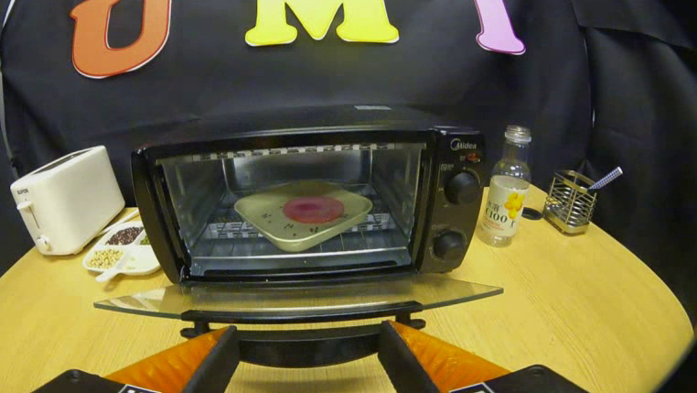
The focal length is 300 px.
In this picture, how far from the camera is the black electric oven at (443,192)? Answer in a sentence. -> I'd say 252 millimetres.
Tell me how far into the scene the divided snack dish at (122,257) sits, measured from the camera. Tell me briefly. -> About 303 millimetres from the camera.
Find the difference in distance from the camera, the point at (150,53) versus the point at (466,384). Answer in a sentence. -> The gap is 350 millimetres.
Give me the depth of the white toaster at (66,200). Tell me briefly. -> Roughly 286 millimetres from the viewpoint.
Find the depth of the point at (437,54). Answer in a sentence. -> I'd estimate 541 millimetres.
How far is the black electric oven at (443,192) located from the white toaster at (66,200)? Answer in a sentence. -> My estimate is 507 millimetres.
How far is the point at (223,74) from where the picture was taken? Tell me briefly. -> Approximately 481 millimetres.
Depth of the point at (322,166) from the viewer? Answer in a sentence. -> It's roughly 466 millimetres from the lens.
